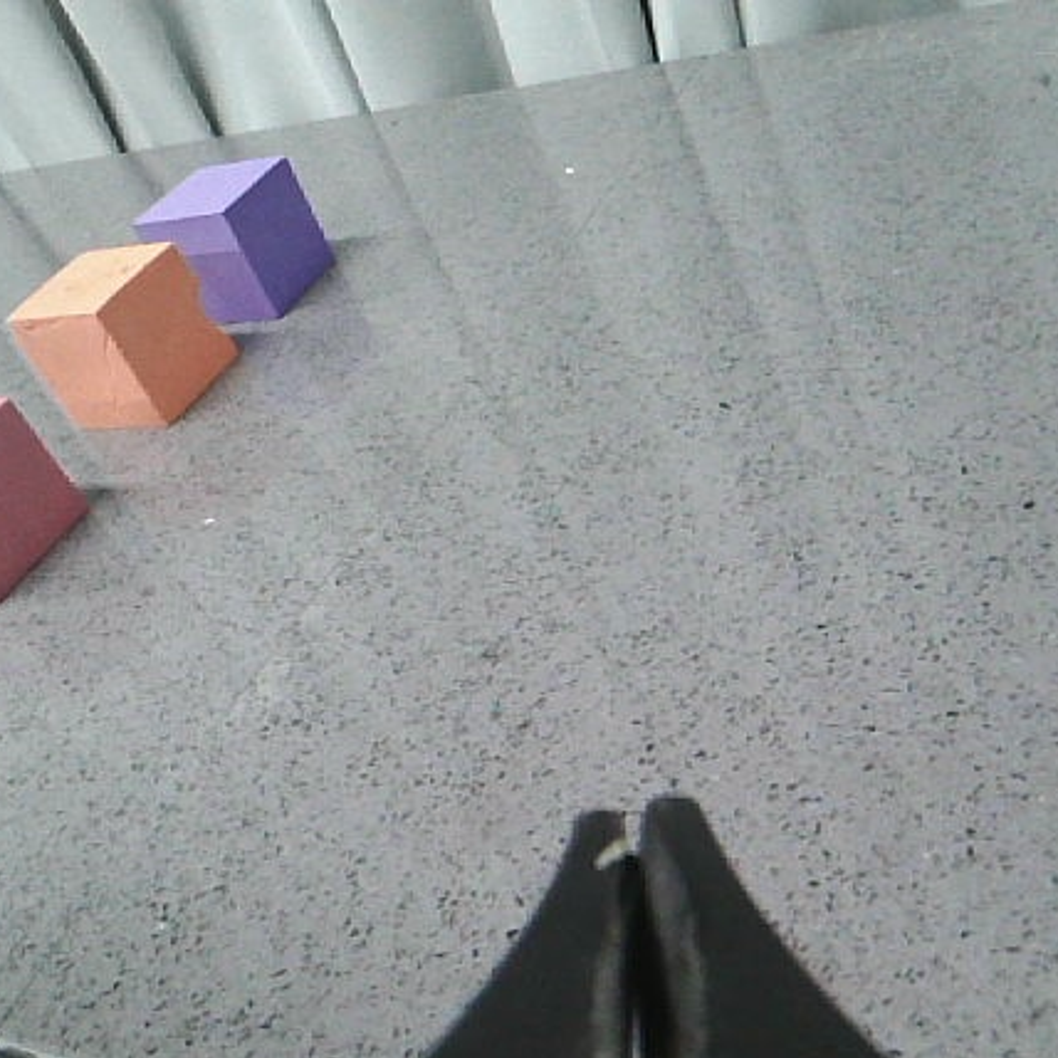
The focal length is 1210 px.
(1) Which way should the gripper drift, right or left, to bump into the orange cube seen at (114, 332)?
Solution: Left.
(2) If the robot shifts sideways to the camera's left, does it go away from or toward the orange cube seen at (114, 332)?
Solution: Toward.
